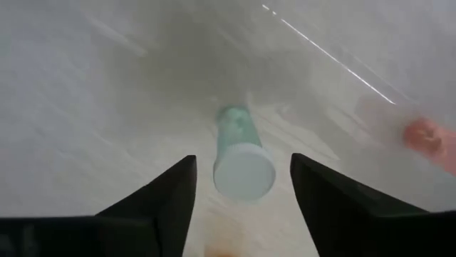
- whats the distance gripper tips -> the teal-green medicine bottle at column 241, row 158
I need it in centimeters.
- 2.0 cm
